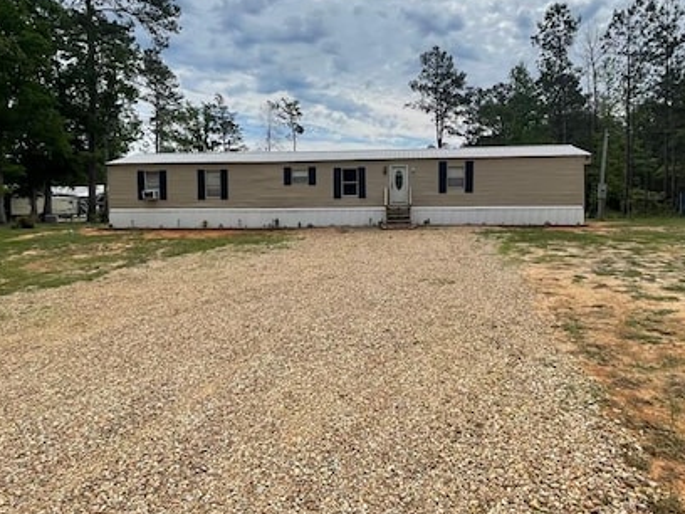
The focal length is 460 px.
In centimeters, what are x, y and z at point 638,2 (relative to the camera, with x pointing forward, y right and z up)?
(2247, 1569, 1347)

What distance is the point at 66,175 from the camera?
24.9m

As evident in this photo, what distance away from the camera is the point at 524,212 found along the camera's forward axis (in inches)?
627

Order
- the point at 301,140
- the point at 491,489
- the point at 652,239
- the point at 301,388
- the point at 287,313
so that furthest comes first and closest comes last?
the point at 301,140, the point at 652,239, the point at 287,313, the point at 301,388, the point at 491,489

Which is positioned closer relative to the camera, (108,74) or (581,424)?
(581,424)

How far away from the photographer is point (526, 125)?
31496 mm

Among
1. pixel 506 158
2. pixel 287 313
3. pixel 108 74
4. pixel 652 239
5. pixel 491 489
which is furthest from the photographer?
pixel 108 74

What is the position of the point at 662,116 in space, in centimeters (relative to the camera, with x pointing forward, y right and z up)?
(2525, 1868, 820)

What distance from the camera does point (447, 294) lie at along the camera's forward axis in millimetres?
6689

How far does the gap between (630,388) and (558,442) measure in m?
1.11

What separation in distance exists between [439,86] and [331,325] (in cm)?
3117

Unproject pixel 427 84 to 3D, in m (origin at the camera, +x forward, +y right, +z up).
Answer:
(32.73, 6.32, 12.76)

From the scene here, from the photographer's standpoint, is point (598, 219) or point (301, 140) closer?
point (598, 219)

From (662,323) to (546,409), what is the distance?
271 cm

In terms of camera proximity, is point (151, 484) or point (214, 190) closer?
point (151, 484)

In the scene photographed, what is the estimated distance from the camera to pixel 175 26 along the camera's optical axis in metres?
23.5

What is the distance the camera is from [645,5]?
73.6 ft

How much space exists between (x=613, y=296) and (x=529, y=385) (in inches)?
133

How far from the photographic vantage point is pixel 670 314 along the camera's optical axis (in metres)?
5.26

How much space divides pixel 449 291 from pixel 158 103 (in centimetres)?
3036

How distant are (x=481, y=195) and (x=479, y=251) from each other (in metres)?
6.15

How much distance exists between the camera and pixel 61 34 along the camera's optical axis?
22406 millimetres

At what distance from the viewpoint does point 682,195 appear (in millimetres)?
24890
